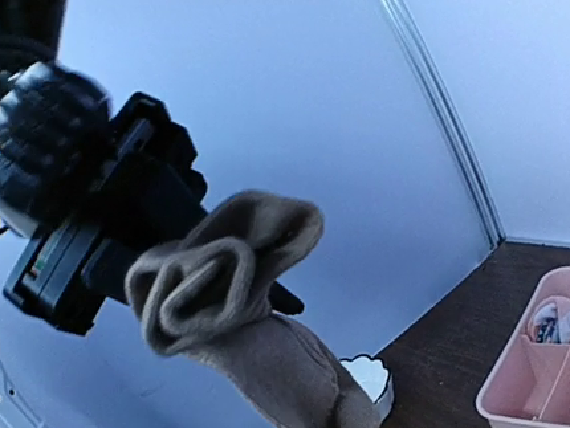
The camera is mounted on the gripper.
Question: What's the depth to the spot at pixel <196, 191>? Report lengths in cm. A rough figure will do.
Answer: approx. 22 centimeters

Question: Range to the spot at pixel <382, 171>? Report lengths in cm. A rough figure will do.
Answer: approx. 74 centimeters

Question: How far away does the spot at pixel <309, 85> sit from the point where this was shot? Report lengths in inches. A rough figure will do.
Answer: approx. 27 inches

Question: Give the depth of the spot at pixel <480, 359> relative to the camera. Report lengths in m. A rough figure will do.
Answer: approx. 0.53 meters

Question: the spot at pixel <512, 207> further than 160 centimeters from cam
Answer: no

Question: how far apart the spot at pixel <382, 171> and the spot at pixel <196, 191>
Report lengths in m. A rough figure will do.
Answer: approx. 0.56 meters

